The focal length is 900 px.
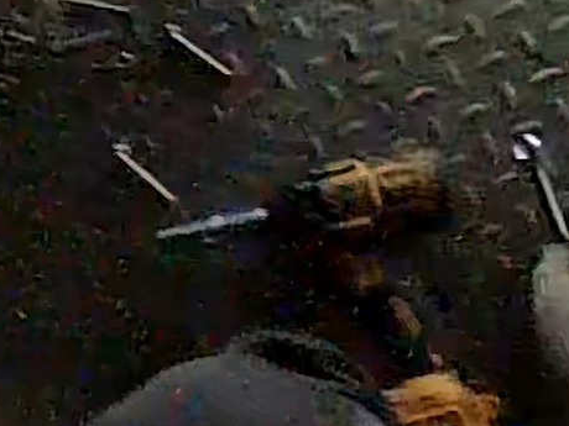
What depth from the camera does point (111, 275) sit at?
24.29 inches

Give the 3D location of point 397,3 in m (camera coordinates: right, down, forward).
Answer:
(0.081, -0.151, 0.669)

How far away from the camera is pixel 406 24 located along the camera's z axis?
666mm

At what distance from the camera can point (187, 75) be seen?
662 millimetres

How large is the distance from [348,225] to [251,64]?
0.145m

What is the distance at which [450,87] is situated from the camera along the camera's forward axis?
2.151 ft

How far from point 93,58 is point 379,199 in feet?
0.763

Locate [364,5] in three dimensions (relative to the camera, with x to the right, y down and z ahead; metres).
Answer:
(0.057, -0.150, 0.670)

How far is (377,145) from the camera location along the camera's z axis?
64.2 cm

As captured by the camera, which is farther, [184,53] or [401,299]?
[184,53]

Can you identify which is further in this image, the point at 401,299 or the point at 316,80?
the point at 316,80

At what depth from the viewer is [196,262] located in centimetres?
62.2

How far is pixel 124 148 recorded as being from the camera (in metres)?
0.643

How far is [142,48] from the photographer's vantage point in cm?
66.5

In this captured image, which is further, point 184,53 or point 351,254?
point 184,53

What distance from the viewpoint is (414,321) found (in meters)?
0.597

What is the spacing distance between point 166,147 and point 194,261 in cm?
8.7

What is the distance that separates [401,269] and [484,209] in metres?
0.073

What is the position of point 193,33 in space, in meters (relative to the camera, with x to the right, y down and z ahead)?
(-0.067, -0.132, 0.668)

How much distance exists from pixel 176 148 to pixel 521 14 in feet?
0.859

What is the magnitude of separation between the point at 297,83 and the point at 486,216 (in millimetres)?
164
